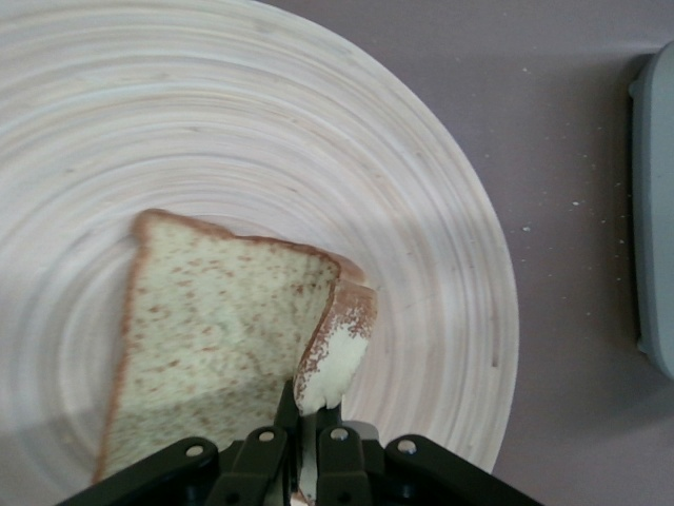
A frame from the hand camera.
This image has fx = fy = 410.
**Checking: how far is the plate at [421, 211] from my camera right now? I need it in meters. Roughly is fine.**
The plate at [421, 211] lies at roughly 0.20 m from the camera.

**does the slice at [211, 337] sit further than 0.2 m away from the lens
True or false?**
false

**How far is point [166, 172] from where the picture was taken? I need it in meters. Roughly is fine.**
The picture puts point [166, 172] at a depth of 0.17 m.

**Could you estimate how far point [335, 310] is from the camera? I need it in meters. Roughly is fine.**
Point [335, 310] sits 0.14 m from the camera.

**How far back from the lens is point [411, 149]? I need it in meters. Roughly is fine.**
Seen from the camera, point [411, 149] lies at a depth of 0.20 m.

**The plate at [421, 211] from the slice at [211, 337], distance? I need it in meters. Roughly is fine.**
Straight-line distance, the plate at [421, 211] to the slice at [211, 337]: 0.12 m.

**Work out how far point [335, 310] is from point [402, 419]. I need it in meters. Roughly is fine.**
Straight-line distance, point [335, 310] to point [402, 419]: 0.11 m.

**Point [195, 285] and point [614, 450]: which is further from the camera?**
As for point [195, 285] and point [614, 450], the farther away is point [614, 450].

